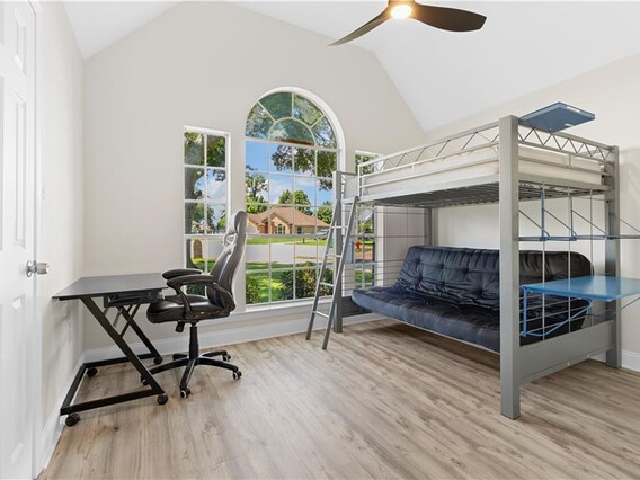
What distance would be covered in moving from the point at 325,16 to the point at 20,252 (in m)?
3.37

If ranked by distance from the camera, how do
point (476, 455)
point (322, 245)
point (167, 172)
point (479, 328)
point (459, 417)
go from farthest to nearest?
point (322, 245) > point (167, 172) > point (479, 328) > point (459, 417) > point (476, 455)

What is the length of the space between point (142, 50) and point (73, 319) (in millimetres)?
2259

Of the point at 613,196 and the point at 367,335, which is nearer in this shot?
the point at 613,196

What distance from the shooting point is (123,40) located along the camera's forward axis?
2.97 meters

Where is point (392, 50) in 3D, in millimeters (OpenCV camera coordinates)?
(854, -2212, 3998)

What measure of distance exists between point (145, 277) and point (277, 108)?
221 centimetres

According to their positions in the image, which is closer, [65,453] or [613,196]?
[65,453]

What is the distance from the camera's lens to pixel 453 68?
3620mm

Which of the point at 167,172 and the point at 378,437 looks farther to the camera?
the point at 167,172

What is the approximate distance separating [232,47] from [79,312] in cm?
271

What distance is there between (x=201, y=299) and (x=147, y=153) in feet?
4.49

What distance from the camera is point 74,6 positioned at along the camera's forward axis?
2.27m

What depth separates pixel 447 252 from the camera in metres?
3.57

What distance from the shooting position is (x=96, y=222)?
9.44 ft

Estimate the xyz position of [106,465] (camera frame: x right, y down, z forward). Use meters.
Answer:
(-0.99, 1.05, 1.65)

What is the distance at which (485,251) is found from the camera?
10.7 ft

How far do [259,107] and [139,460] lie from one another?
10.5ft

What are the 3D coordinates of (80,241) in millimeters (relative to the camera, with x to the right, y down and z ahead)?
(-1835, 13, 2746)

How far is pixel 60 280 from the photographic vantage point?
7.05ft

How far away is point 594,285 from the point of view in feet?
6.92

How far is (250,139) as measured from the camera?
11.9 feet

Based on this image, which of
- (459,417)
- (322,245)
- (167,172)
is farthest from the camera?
(322,245)
